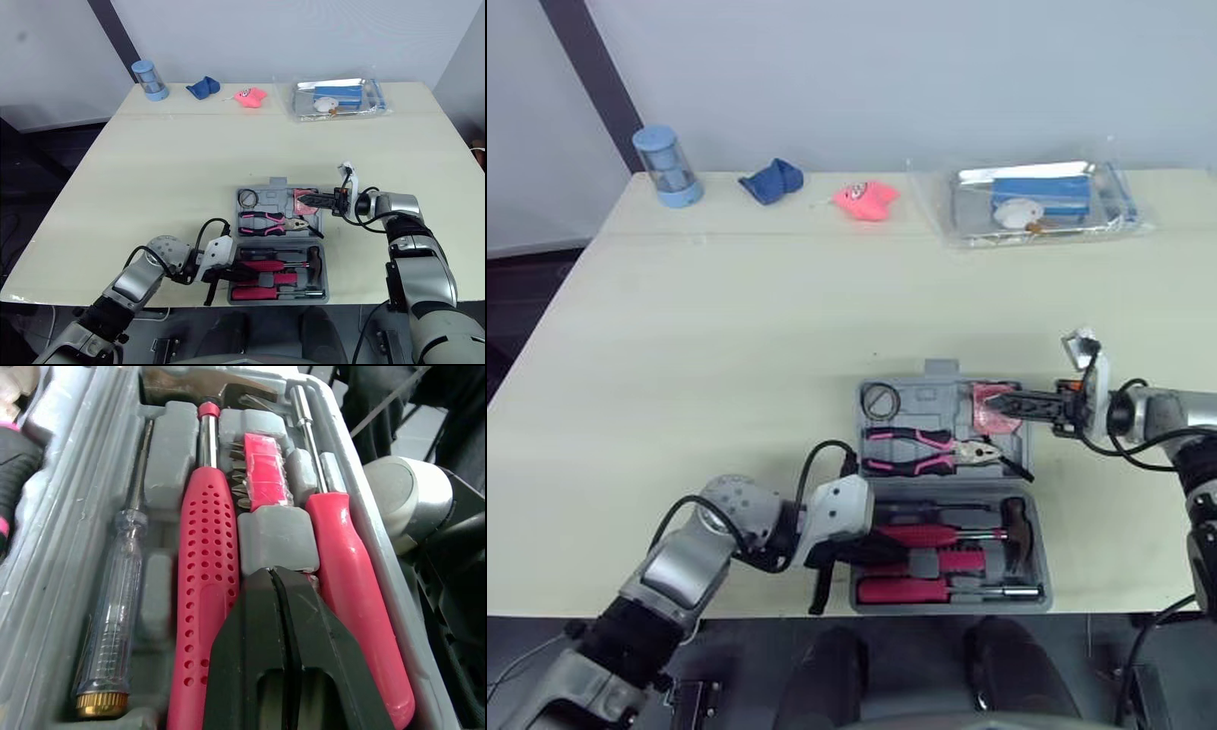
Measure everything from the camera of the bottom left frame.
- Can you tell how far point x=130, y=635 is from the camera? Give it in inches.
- It's 3.5 in away.
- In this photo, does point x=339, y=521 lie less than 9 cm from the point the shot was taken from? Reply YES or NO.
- NO
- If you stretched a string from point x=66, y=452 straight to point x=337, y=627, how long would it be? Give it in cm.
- About 11.2 cm, straight-line.
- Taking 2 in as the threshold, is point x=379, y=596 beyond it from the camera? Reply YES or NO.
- YES
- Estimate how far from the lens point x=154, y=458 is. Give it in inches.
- Close to 4.9 in.
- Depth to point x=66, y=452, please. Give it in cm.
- I'd estimate 11.1 cm.
